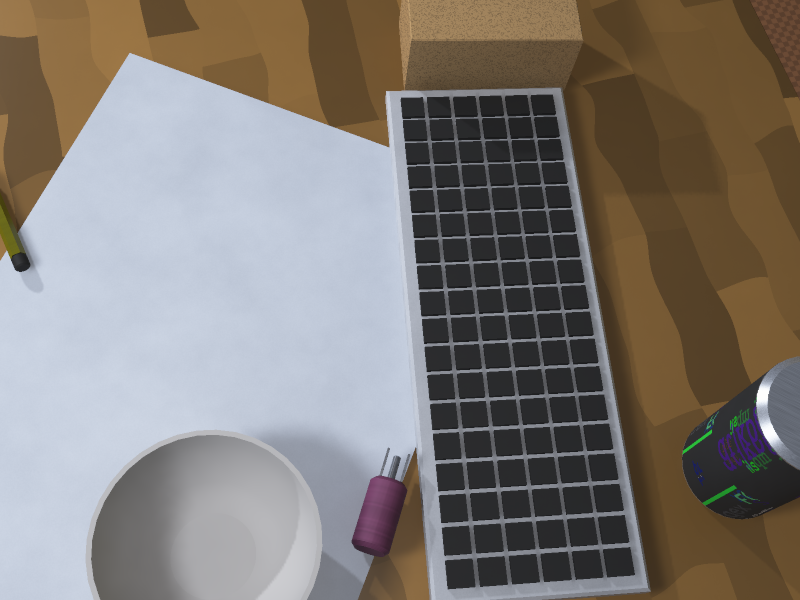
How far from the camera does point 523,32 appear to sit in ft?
2.181

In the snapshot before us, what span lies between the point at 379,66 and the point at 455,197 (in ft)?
0.430

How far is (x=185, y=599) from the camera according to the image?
1.806 feet

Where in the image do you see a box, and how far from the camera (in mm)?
(488, 43), 663 mm

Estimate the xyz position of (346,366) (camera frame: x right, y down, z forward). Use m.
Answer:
(-0.034, 0.043, 0.619)

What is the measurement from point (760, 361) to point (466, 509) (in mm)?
230

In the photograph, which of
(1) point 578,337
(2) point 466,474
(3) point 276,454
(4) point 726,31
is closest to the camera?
(3) point 276,454

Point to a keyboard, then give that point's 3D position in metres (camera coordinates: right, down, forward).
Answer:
[508,353], at (0.069, 0.034, 0.615)

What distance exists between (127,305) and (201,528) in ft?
0.508

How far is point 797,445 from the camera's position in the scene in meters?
0.494

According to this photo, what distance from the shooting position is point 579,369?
2.016 ft

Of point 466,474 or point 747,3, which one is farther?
point 747,3

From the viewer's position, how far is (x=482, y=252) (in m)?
0.643

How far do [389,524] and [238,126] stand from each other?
30.4 cm

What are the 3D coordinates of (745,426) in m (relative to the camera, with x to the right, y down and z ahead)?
(0.186, 0.068, 0.517)

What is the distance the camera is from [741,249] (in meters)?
0.678

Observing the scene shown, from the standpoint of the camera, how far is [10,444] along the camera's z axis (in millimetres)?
582

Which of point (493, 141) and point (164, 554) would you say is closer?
point (164, 554)

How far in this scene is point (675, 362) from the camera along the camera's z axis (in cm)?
64.0
